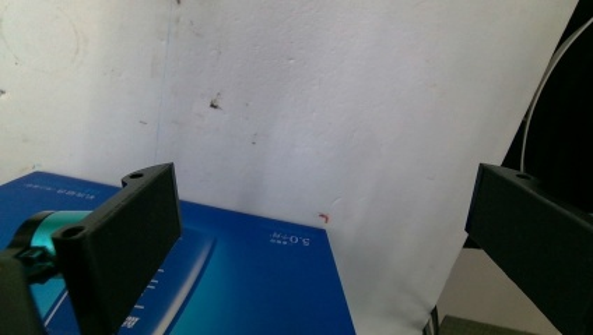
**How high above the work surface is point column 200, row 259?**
0.077 m

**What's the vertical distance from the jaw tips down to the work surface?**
0.140 m

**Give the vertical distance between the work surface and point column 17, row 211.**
0.059 m

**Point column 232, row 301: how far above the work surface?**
0.107 m

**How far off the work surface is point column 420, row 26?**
0.000 m

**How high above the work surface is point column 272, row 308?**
0.108 m

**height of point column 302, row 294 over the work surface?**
0.092 m

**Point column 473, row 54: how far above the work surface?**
0.000 m

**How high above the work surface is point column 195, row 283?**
0.098 m

